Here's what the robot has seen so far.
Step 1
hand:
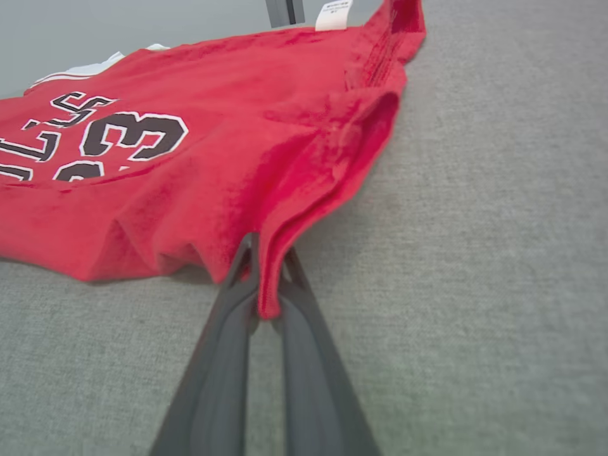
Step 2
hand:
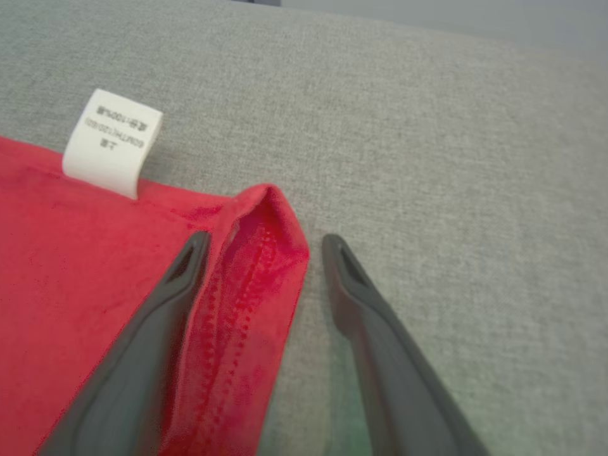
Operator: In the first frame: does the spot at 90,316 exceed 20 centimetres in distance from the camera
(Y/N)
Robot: N
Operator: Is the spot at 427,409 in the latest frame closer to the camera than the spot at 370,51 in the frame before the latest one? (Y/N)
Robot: Y
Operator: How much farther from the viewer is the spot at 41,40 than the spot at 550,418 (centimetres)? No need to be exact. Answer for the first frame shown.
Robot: 51
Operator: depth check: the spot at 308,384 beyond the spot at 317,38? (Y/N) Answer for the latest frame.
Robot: N
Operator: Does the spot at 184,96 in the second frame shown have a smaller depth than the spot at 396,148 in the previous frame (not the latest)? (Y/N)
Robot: Y
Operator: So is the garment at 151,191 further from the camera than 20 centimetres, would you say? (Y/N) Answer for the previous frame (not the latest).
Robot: N
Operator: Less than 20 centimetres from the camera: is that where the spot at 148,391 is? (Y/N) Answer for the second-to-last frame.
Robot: Y
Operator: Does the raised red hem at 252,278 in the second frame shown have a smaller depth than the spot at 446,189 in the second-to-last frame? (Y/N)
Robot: Y
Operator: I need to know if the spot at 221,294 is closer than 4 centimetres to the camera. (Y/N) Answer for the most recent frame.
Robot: N
